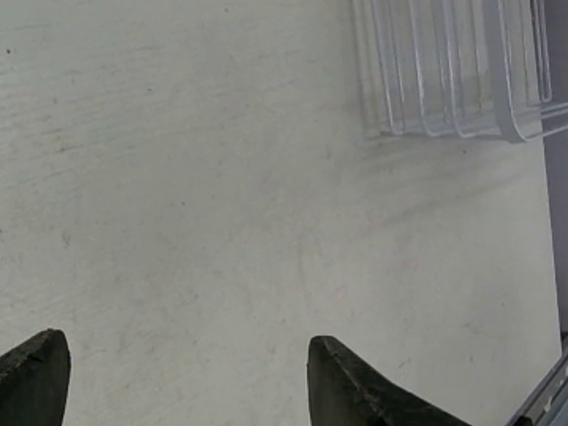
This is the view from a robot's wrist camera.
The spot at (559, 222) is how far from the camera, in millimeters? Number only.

810

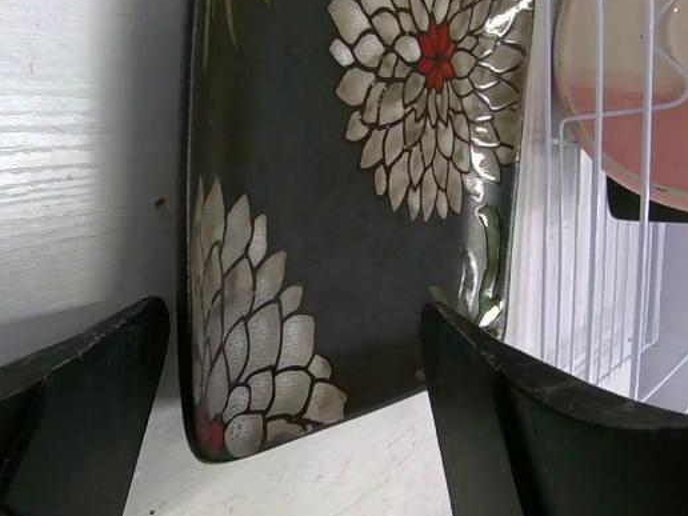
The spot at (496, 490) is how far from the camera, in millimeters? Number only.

90

